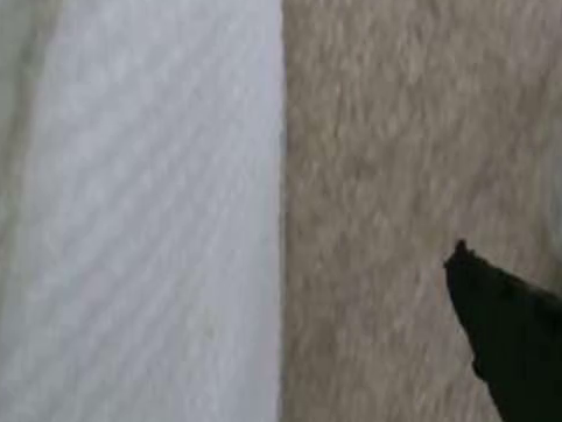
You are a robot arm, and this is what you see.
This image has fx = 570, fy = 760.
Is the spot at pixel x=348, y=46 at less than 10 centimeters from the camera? no
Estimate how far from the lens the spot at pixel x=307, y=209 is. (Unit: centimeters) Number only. 15
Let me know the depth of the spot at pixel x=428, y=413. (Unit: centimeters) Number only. 16
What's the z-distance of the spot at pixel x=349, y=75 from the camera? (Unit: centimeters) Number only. 15
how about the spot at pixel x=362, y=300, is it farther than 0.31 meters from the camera no
